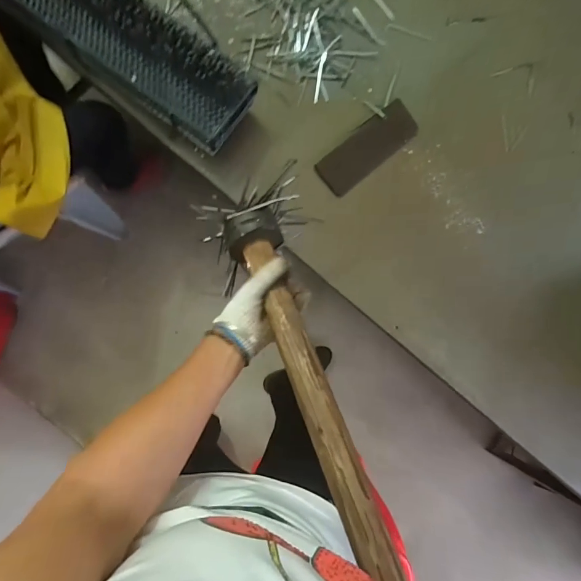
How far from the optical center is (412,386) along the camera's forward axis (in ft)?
4.920

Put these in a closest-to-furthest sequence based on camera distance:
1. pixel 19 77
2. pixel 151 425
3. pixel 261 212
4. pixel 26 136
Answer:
pixel 151 425 → pixel 261 212 → pixel 26 136 → pixel 19 77

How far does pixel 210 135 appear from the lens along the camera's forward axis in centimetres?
69.0

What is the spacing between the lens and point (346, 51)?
0.844m

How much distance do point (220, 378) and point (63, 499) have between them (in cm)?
17.8

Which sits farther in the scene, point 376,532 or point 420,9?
point 420,9

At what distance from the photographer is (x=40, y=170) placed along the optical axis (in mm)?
744

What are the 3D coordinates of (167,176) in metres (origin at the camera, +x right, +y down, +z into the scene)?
(-0.379, -0.353, 1.168)

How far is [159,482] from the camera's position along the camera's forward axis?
34.7 centimetres

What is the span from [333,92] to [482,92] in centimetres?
34.7

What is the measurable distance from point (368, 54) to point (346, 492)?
90.3 cm

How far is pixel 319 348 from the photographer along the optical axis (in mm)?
1311

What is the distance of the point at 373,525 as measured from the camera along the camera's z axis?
0.364 m

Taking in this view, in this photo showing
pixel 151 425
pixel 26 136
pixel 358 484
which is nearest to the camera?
pixel 151 425

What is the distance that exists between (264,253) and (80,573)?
372 mm

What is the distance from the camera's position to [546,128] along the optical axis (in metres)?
0.889

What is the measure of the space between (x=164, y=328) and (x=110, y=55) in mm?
822

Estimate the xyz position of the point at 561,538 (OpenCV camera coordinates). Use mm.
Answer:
(1014, 927, 1415)

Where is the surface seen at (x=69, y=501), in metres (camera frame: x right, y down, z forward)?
(-0.162, 0.155, 0.277)

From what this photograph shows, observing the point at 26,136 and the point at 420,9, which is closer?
the point at 26,136

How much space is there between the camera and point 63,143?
77.2cm

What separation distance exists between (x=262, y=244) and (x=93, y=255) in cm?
92.0

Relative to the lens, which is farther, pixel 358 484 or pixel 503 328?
pixel 503 328
